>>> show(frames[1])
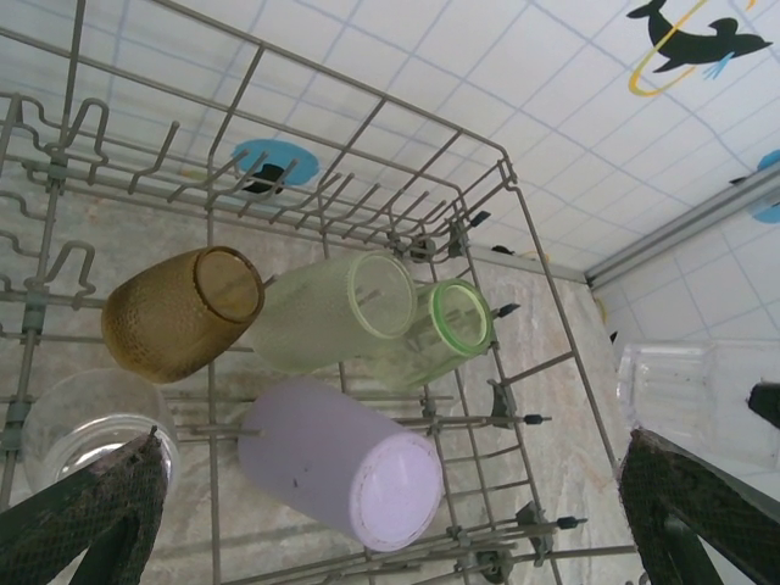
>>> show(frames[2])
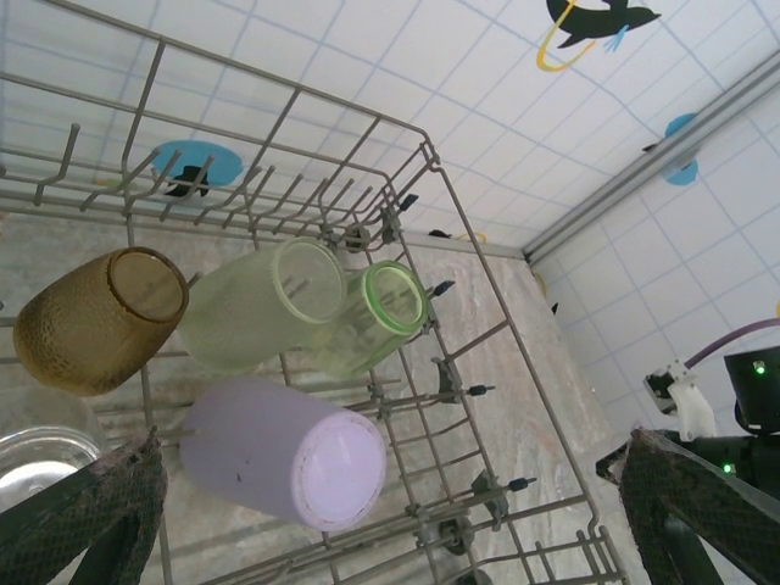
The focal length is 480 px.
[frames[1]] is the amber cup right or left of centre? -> left
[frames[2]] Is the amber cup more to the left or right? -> left
